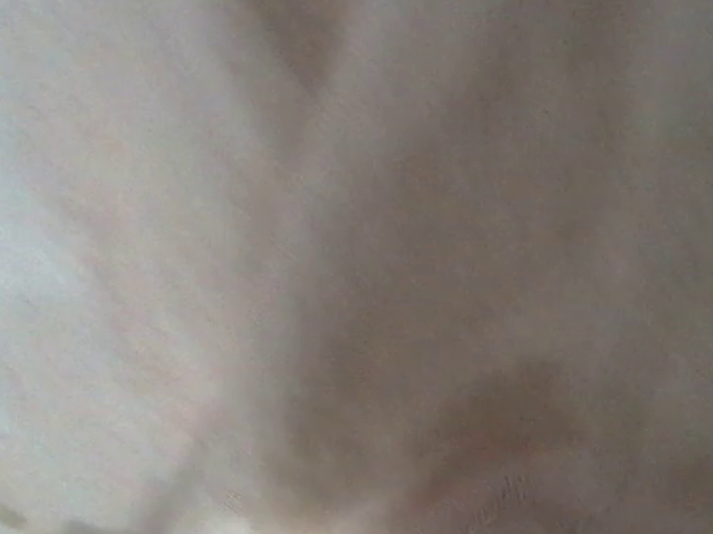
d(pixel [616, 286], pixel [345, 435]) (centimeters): 5
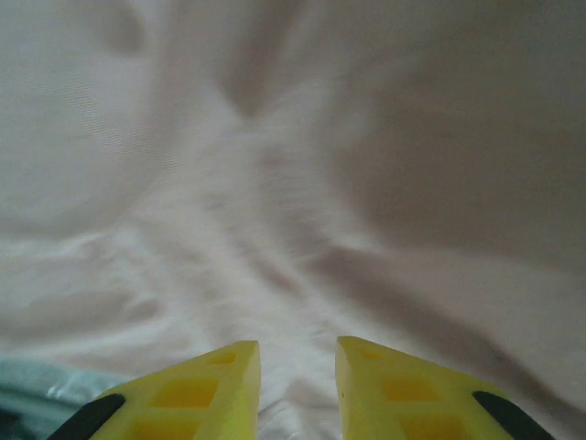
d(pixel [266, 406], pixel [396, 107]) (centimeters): 17
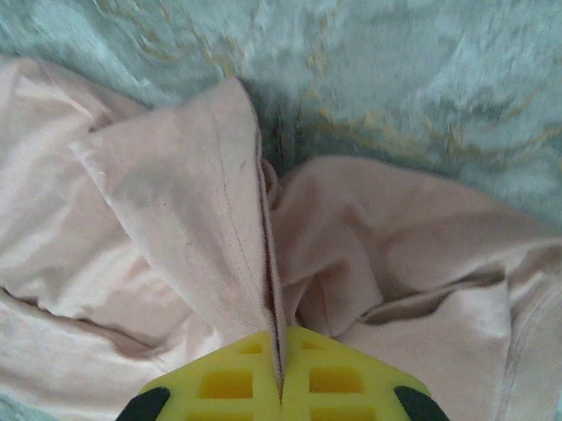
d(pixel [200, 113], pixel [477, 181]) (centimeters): 13
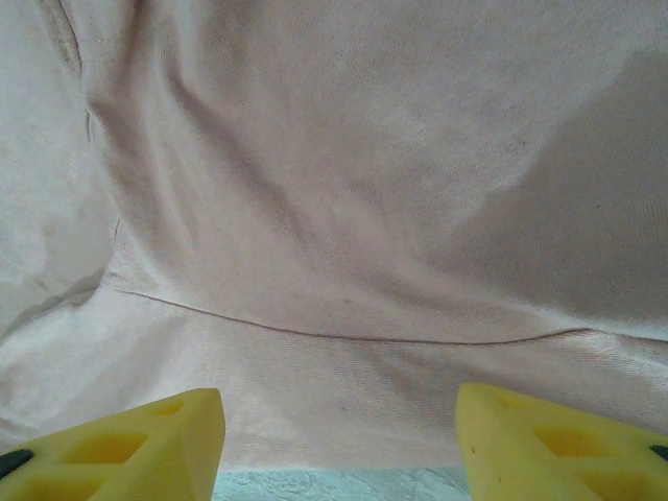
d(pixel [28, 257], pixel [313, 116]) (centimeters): 21
